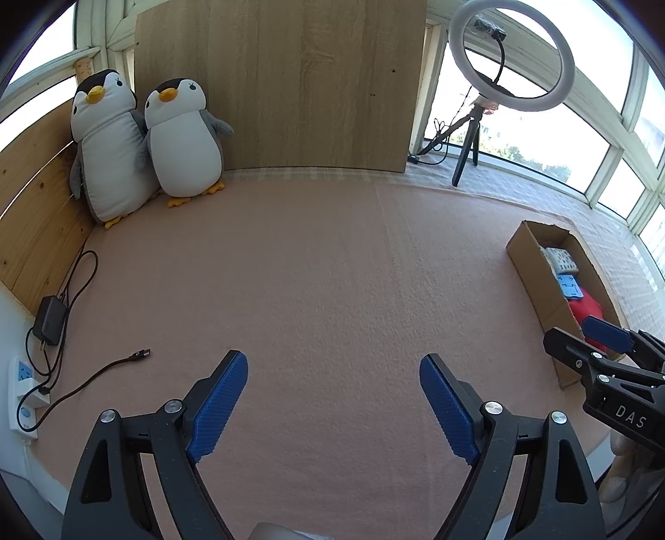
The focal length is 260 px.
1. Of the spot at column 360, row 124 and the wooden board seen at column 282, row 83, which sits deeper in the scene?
The spot at column 360, row 124.
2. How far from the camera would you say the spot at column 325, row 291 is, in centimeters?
28.4 centimeters.
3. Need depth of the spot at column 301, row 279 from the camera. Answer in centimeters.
29.1 centimeters.
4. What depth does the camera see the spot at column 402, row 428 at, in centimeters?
20.0 centimeters.
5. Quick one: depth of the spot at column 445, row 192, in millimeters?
437 millimeters.
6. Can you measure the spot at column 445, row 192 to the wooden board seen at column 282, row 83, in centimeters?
35.9 centimeters.
